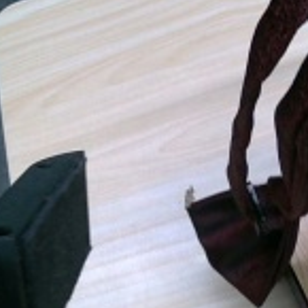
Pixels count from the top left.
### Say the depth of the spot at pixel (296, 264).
24.2 centimetres

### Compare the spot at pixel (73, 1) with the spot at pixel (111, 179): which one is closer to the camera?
the spot at pixel (111, 179)

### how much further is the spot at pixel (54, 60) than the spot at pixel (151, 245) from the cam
8.8 centimetres

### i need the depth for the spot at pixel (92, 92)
34.2 centimetres

